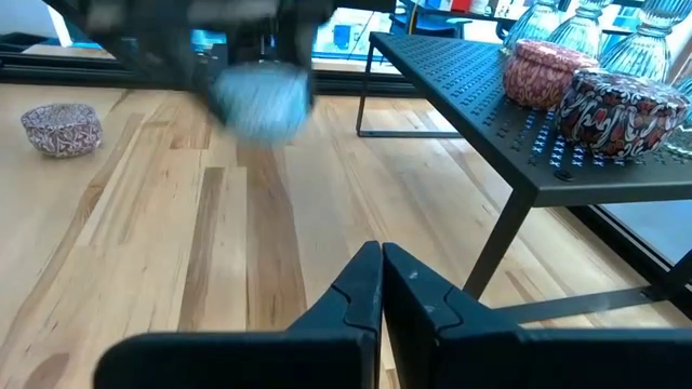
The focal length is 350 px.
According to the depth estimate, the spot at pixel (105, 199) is 32.4 cm from the camera.
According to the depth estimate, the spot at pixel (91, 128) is 36.4 cm from the camera.
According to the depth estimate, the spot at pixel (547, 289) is 30.8 cm from the camera.
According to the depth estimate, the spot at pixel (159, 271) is 26.8 cm from the camera.
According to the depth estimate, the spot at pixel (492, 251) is 21.4 cm from the camera.
